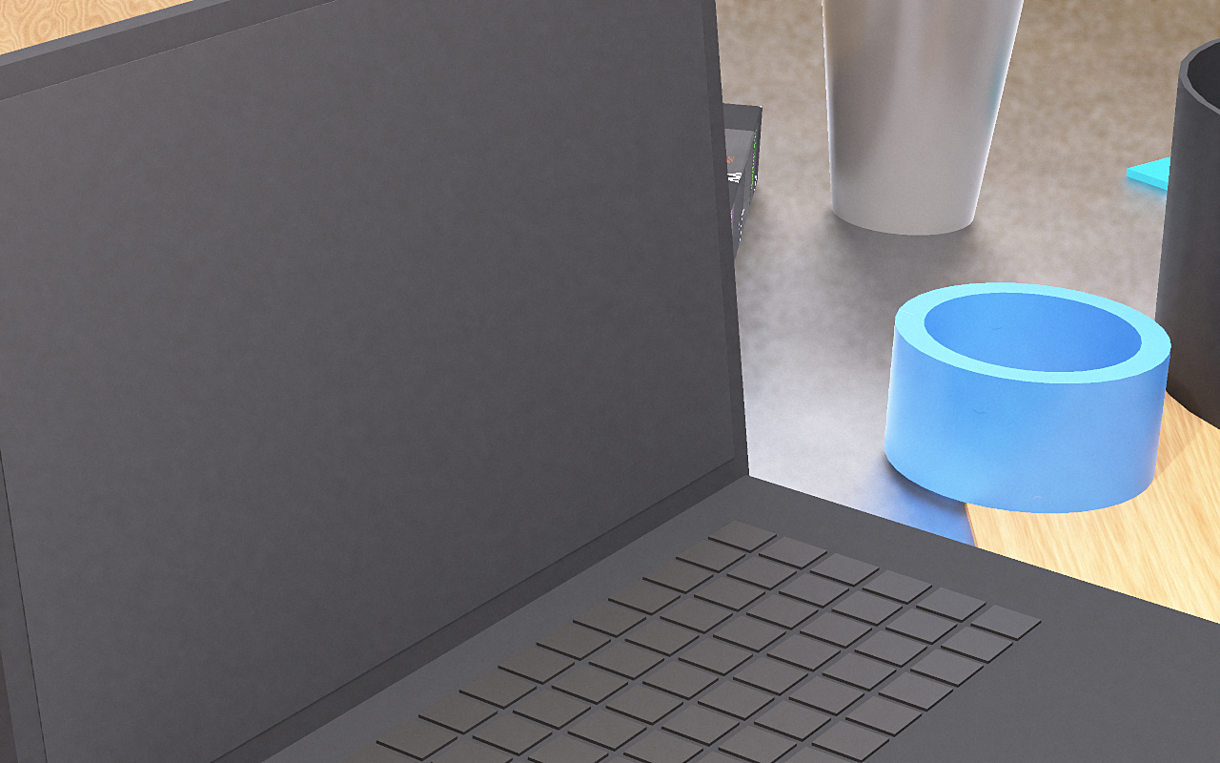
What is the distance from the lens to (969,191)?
4.225ft

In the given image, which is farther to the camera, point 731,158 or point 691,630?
point 731,158

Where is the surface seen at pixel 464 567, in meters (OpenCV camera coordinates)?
(-0.043, 0.055, 0.878)

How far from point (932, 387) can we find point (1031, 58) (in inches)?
22.49

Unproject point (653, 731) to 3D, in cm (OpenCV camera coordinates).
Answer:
(1.2, 9.8, 83.8)

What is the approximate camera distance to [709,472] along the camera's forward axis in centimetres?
98.6

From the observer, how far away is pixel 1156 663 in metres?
0.89

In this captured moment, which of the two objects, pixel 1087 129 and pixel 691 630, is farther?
pixel 1087 129

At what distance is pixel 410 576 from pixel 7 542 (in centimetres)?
16.1

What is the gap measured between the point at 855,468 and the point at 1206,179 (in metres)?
0.17

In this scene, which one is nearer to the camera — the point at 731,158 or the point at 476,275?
the point at 476,275

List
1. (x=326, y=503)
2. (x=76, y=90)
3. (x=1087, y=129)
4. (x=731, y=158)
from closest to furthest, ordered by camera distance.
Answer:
1. (x=76, y=90)
2. (x=326, y=503)
3. (x=731, y=158)
4. (x=1087, y=129)

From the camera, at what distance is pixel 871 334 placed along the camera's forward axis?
1.17m

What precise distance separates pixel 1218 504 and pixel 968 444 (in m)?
0.09

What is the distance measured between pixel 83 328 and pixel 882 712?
0.26 metres

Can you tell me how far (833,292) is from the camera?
121.5cm

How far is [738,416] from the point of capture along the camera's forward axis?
3.272ft

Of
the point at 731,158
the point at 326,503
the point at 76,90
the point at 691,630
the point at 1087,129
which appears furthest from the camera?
the point at 1087,129

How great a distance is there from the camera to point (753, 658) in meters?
0.88

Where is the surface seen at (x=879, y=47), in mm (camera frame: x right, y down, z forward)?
(113, -140, 1248)

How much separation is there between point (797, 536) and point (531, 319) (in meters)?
0.13

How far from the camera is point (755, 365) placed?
1137mm

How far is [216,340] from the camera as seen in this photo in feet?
2.55
